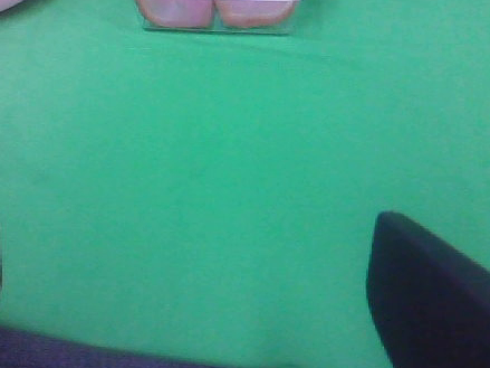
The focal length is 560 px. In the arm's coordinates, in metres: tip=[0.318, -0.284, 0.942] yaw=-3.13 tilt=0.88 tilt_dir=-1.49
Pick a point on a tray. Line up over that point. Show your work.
Tray: pixel (215, 8)
Going straight down, the gripper lands at: (208, 352)
Gap right in the image ≈ 0.012 m
Gap up in the image ≈ 0.237 m
Image right, in the arm's axes = (cos(yaw), sin(yaw)) = (cos(-3.13), sin(-3.13)) = (-1.000, -0.012)
Image up, in the arm's axes = (-sin(yaw), cos(yaw)) = (0.012, -1.000)
Move = gap right * image right + gap up * image up = 0.012 * (-1.000, -0.012) + 0.237 * (0.012, -1.000) = (-0.009, -0.237) m
Goal = tip + move = (0.318, -0.284) + (-0.009, -0.237) = (0.309, -0.521) m
Length of the move = sqrt((-0.009)^2 + (-0.237)^2) = 0.237 m
Lined up before the move (within 0.02 m)? 0.237 >= 0.02, so no
